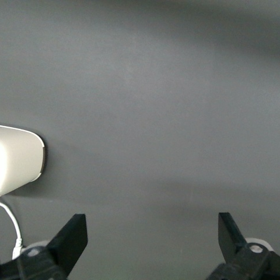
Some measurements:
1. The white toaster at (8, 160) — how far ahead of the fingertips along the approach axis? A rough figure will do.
About 28 cm, forward only.
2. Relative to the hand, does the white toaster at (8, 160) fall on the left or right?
Left, judging by the image.
